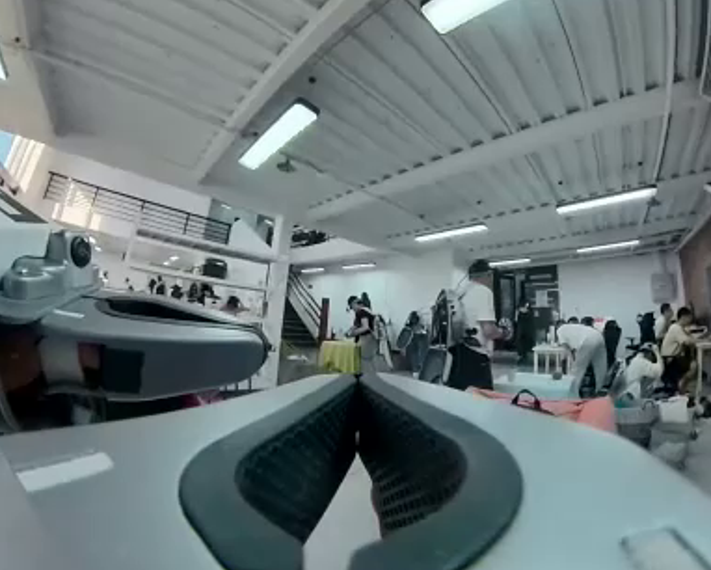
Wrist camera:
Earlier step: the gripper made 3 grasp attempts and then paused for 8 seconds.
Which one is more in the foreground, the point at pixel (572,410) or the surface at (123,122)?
Of the two, the point at pixel (572,410) and the surface at (123,122), the one nearest the camera is the point at pixel (572,410).
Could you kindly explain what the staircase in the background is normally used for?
It is used for walking between different floor levels.
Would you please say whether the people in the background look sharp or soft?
Rather soft and lacking fine detail.
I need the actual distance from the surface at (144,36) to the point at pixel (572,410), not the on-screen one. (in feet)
Between the surface at (144,36) and the point at pixel (572,410), the distance is 11.1 ft.
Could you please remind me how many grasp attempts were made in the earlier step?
3 attempts
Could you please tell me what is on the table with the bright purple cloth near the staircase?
The cloth is yellow-green, not purple.
